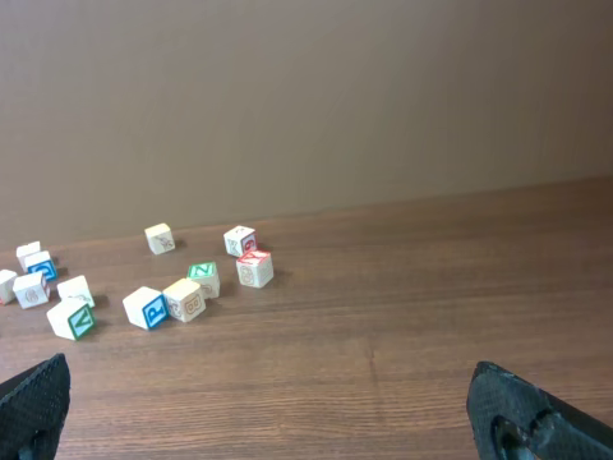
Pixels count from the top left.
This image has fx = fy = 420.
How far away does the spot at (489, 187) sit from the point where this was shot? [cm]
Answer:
around 64 cm
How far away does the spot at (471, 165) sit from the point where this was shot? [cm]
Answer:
around 63 cm
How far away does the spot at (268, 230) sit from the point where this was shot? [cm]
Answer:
around 59 cm
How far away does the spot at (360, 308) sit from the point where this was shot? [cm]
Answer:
around 42 cm
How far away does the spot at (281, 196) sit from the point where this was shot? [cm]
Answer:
around 63 cm
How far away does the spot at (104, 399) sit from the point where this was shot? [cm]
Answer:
around 33 cm
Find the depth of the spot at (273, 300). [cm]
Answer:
around 44 cm
